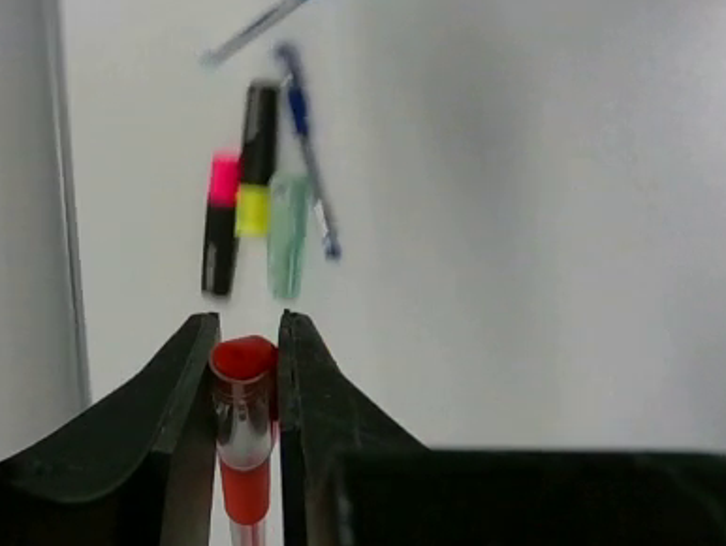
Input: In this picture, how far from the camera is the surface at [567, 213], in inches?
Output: 15.6 in.
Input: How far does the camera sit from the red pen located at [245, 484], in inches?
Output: 5.9 in.
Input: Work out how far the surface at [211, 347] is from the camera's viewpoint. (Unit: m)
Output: 0.122 m.
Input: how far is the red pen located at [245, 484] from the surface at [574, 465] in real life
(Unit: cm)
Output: 12.4 cm.
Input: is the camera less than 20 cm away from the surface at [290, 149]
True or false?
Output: False.
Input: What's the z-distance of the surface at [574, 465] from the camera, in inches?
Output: 1.4 in.
